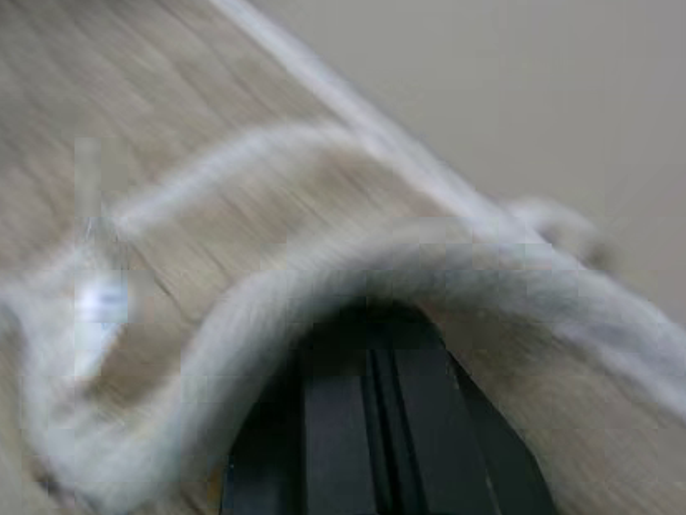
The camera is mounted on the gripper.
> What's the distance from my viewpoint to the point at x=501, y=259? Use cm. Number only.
8.8
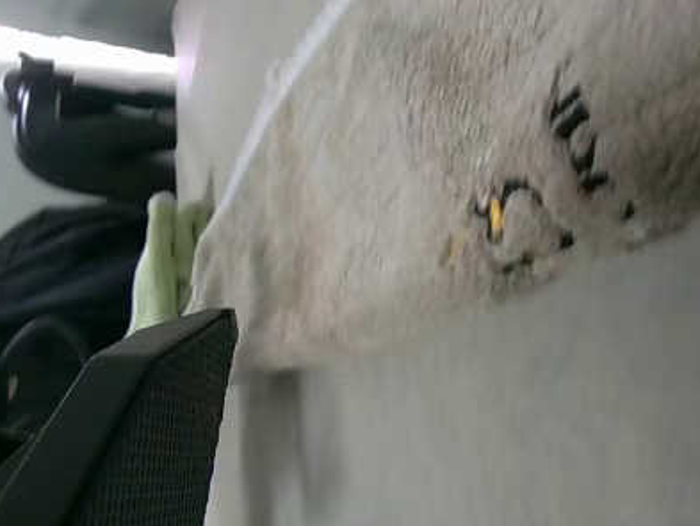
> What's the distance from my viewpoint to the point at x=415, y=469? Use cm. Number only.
19.2
